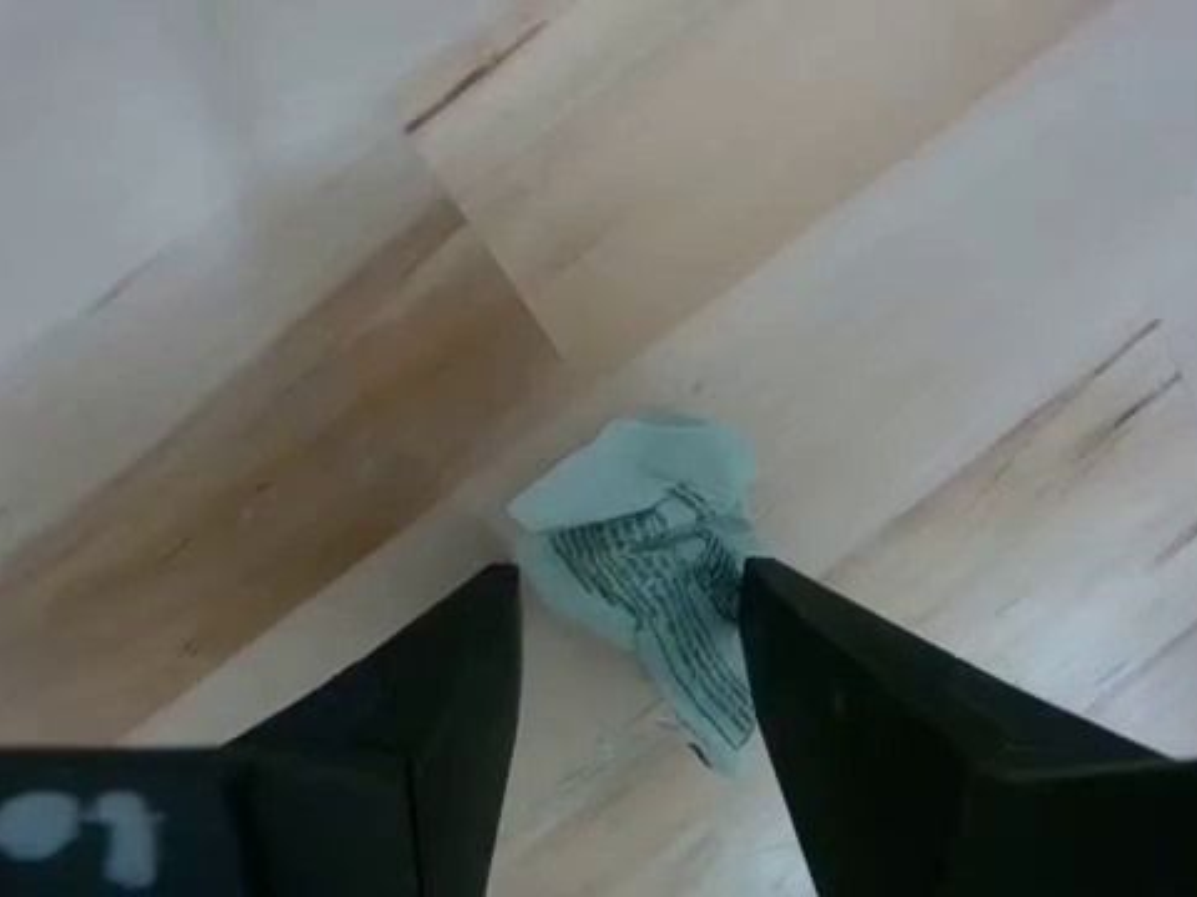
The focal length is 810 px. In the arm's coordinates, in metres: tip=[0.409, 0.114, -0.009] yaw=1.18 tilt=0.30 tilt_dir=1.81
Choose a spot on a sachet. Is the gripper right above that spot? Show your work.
Sachet: at (647, 571)
Spot straight below the gripper: (637, 598)
Offset right in the picture ≈ 0.000 m
Offset up in the picture ≈ 0.005 m
Picture right, in the arm's axes = (cos(yaw), sin(yaw)) = (cos(1.18), sin(1.18)) = (0.381, 0.925)
Picture up, in the arm's axes = (-sin(yaw), cos(yaw)) = (-0.925, 0.381)
Move = offset right × picture right + offset up × picture up = 0.000 × (0.381, 0.925) + 0.005 × (-0.925, 0.381) = (-0.005, 0.002) m
New position = tip + move = (0.409, 0.114) + (-0.005, 0.002) = (0.404, 0.116) m
Distance to move = √((-0.005)² + 0.002²) = 0.005 m
Lined up (within 0.02 m)? 0.005 < 0.02, so yes
